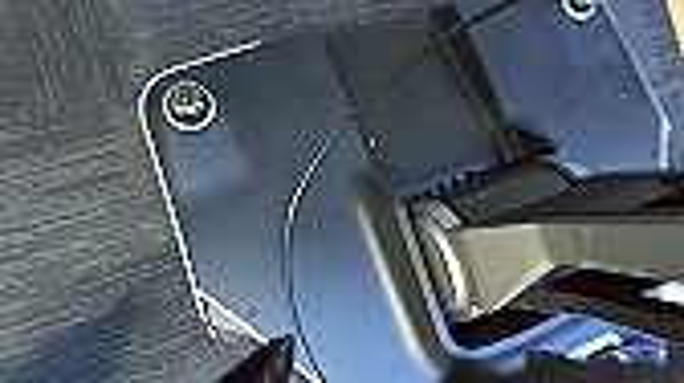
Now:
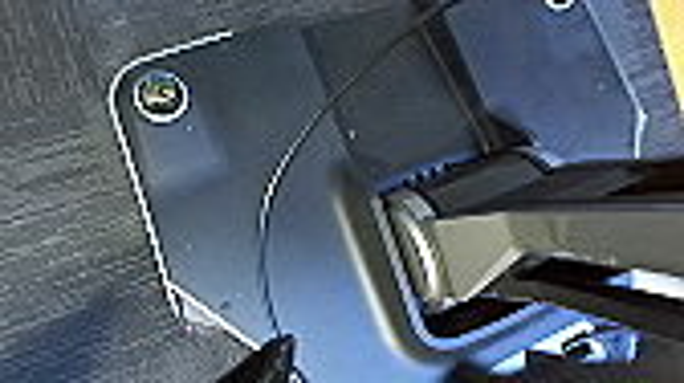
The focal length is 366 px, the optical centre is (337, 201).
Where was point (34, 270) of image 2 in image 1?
[60, 275]
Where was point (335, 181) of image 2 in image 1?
[359, 189]
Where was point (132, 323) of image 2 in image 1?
[153, 327]
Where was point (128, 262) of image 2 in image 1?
[152, 267]
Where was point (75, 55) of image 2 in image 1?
[100, 64]
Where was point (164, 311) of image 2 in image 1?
[185, 316]
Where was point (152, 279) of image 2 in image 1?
[177, 283]
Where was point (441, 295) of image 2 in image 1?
[468, 305]
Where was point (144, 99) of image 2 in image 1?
[172, 108]
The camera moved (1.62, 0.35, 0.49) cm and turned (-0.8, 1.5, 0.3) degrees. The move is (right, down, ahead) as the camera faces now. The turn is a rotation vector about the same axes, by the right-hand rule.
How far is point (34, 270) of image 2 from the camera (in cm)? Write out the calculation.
Same point in image 1: (60, 275)
Lens distortion: small
With the camera's turn undone = (60, 275) rotated by (0.8, -1.5, -0.3) degrees = (46, 273)
Shift in x = 46 − 34 = 12 px
Pixels from centre = 46 − 337 = -291 px
Depth = (focal length × move right − pixels from centre × move ahead) ÷ shift = (366 × 1.62 − (-291) × 0.49) ÷ 12 = (592.92 − (-142.59)) ÷ 12 = 735.51 ÷ 12 = 61.3 cm
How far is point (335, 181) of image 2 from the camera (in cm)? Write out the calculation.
Same point in image 1: (359, 189)
Lens distortion: small
With the camera's turn undone = (359, 189) rotated by (0.8, -1.5, -0.3) degrees = (349, 184)
Shift in x = 349 − 335 = 14 px
Pixels from centre = 349 − 337 = 12 px
Depth = (focal length × move right − pixels from centre × move ahead) ÷ shift = (366 × 1.62 − 12 × 0.49) ÷ 14 = (592.92 − 5.88) ÷ 14 = 587.04 ÷ 14 = 41.9 cm
